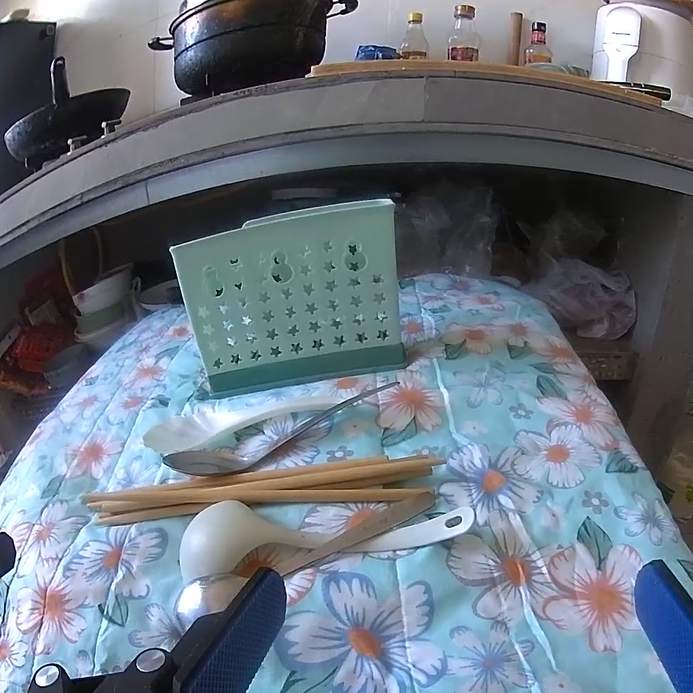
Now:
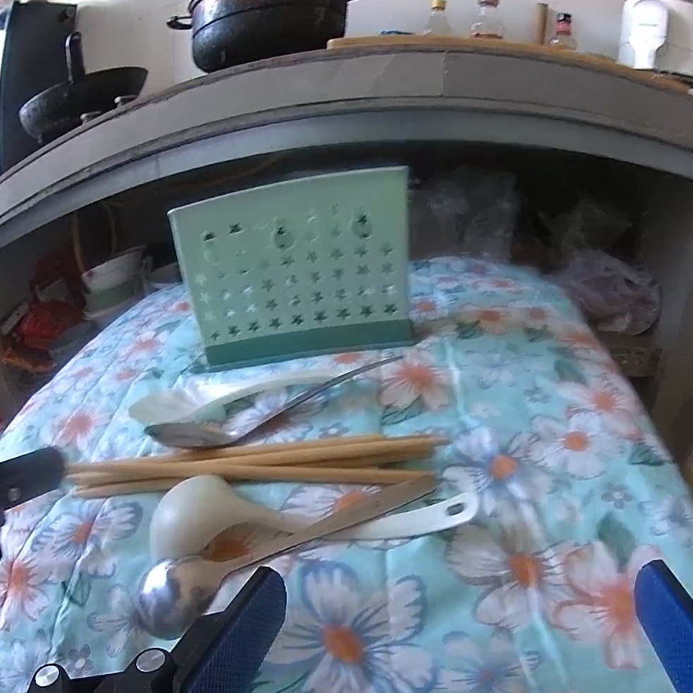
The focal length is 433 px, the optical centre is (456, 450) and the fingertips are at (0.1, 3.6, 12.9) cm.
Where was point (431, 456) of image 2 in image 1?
[429, 474]
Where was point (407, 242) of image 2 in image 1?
[396, 271]
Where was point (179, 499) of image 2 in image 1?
[205, 523]
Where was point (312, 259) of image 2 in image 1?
[308, 291]
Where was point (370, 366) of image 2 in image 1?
[368, 392]
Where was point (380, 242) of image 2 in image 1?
[372, 273]
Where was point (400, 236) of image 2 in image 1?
[390, 267]
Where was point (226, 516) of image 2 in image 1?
[251, 537]
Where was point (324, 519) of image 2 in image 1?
[339, 536]
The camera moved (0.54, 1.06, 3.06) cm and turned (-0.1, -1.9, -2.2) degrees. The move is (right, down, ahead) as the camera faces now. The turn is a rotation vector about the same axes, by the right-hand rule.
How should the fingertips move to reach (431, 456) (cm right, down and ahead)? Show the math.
Same point in image 1: (429, 474)
Lens distortion: small
With the camera's turn undone = (429, 474) rotated by (0.1, 1.9, 2.2) degrees = (443, 472)
Shift in y = 472 − 456 = 16 px
Pixels from centre = 472 − 450 = 22 px
Depth = (focal length × move down − pixels from centre × move ahead) / shift = (433 × 1.06 − 22 × 3.06) / 16 = (458.98 − 67.32) / 16 = 391.66 / 16 = 24.5 cm
Right of the camera = (x − centre x) × depth / focal length = (431 − 456) × 24.5 / 433 = -1.4 cm
Down from the camera = (y − centre y) × depth / focal length = (456 − 450) × 24.5 / 433 = 0.3 cm
Offset = (right, down, depth) − fingertips = (-1.4, 0.3, 24.5) − (0.1, 3.6, 12.9) = (-1.5, -3.3, 11.6) cm
Would the fingertips close on that exact spot? no
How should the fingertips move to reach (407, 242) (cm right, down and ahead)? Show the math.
Same point in image 1: (396, 271)
Lens distortion: too large to triangulate
Depth ≈ 29.2 cm
Right of the camera ≈ -3.6 cm
Down from the camera ≈ -15.4 cm
Offset = (right, down, depth) − fingertips = (-3.6, -15.4, 29.2) − (0.1, 3.6, 12.9) = (-3.7, -19.0, 16.3) cm
Would the fingertips close on that exact spot? no
